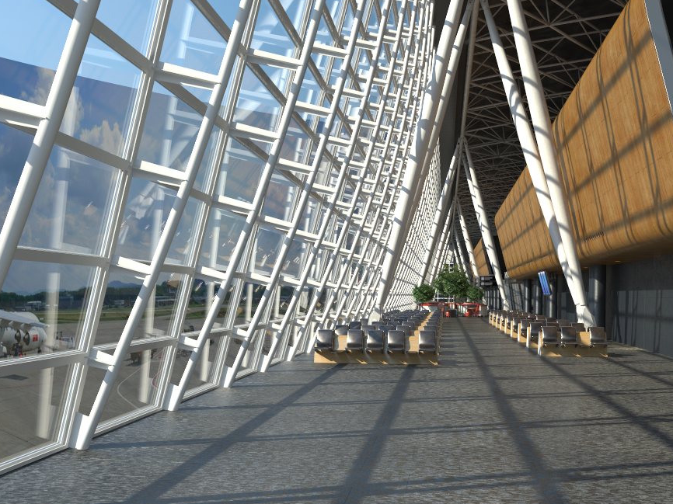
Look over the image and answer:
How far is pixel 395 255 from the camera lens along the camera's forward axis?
2527 cm

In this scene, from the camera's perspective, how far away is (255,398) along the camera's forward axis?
458 inches

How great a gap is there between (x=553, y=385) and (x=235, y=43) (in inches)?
367

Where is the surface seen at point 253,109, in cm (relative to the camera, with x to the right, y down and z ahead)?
(-138, -236, 1168)

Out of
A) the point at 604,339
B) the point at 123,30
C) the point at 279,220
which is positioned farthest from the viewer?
the point at 604,339

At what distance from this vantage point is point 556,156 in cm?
2385

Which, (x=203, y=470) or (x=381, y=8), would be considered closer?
(x=203, y=470)

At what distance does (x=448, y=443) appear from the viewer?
814 cm

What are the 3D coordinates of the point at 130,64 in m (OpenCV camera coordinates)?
(-2.20, -1.99, 7.52)

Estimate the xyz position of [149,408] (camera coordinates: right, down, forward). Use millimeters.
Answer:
(-2828, 2371, 10171)

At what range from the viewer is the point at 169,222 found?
25.3ft

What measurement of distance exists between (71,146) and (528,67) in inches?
779

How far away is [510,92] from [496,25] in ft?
44.5

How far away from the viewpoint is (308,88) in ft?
48.2

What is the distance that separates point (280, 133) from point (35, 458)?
222 inches

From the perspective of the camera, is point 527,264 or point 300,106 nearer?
point 300,106

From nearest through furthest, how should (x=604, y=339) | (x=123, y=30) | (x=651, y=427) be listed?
(x=123, y=30) → (x=651, y=427) → (x=604, y=339)

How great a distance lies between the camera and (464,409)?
10571mm

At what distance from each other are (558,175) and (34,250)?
20520 millimetres

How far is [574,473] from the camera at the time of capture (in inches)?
265

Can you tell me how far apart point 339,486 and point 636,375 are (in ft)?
37.0

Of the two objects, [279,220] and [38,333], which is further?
[279,220]

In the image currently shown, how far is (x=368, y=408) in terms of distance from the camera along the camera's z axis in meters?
10.6
